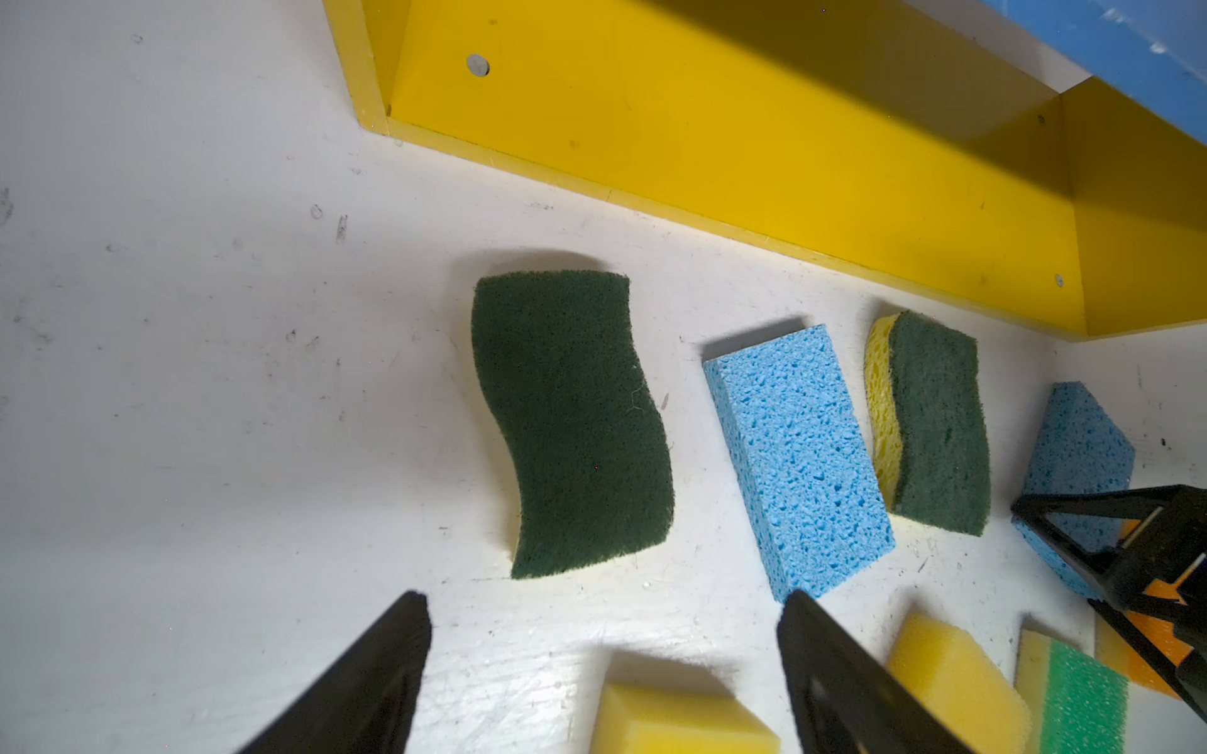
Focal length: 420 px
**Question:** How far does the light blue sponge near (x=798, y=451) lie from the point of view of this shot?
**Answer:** I'd say 21.6 cm.

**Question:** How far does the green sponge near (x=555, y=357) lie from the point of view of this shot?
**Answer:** I'd say 17.1 cm.

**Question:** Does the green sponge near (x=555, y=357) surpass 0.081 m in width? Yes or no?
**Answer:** No.

